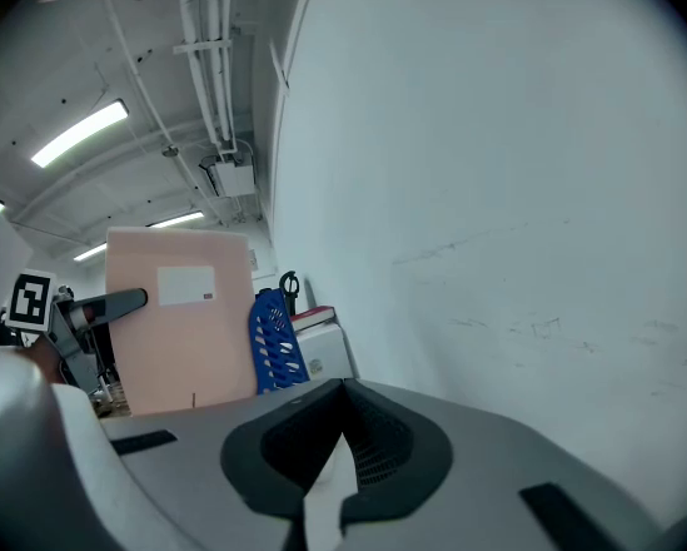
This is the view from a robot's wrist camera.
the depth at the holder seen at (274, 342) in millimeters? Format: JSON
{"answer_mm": 358}
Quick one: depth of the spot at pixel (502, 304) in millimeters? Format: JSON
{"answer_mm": 199}
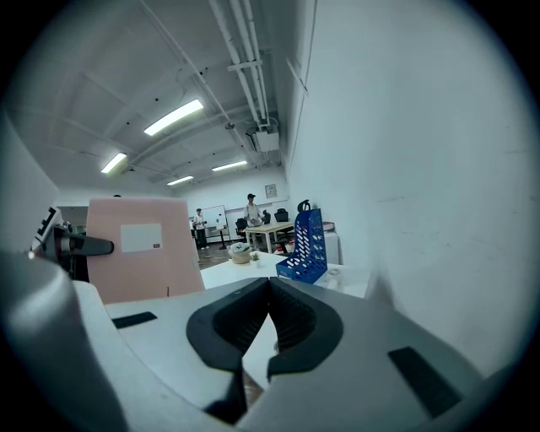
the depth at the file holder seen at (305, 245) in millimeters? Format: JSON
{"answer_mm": 596}
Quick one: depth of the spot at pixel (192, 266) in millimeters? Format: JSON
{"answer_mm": 313}
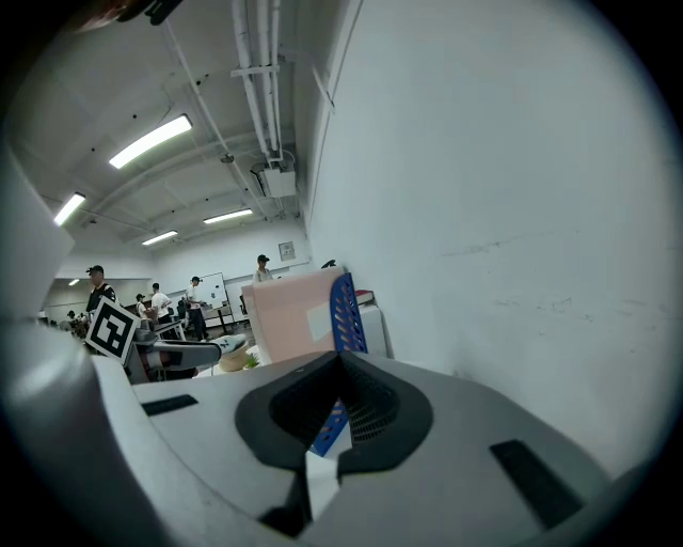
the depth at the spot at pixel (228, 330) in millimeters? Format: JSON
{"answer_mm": 4033}
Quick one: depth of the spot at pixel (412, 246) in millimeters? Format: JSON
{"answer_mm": 512}
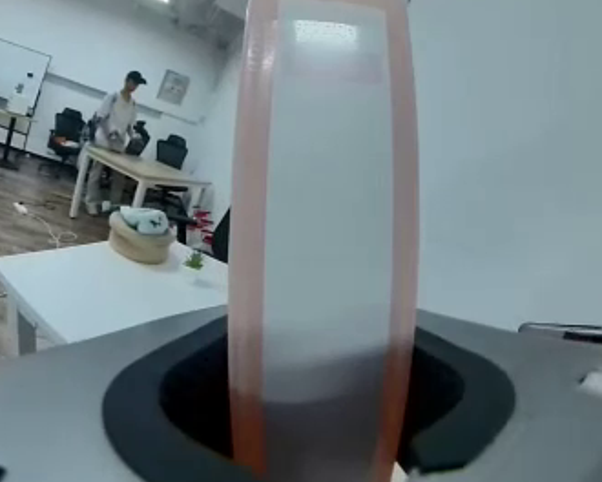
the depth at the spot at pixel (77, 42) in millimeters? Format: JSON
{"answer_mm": 3102}
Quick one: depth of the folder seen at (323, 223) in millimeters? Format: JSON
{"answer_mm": 74}
